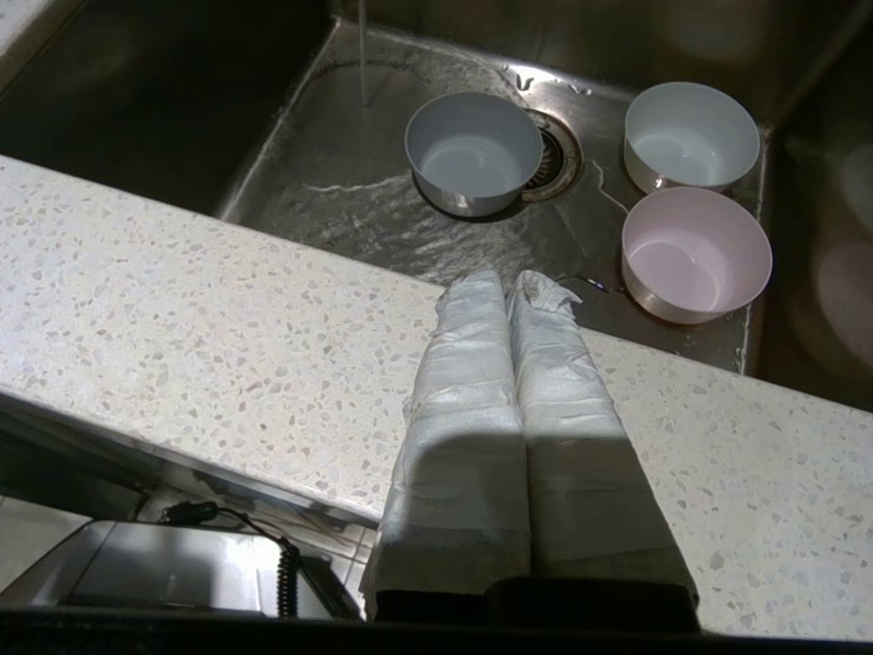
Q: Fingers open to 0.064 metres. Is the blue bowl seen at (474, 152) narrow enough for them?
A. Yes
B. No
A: B
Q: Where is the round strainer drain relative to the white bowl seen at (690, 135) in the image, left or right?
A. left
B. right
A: A
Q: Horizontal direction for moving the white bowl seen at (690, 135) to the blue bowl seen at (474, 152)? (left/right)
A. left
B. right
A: A
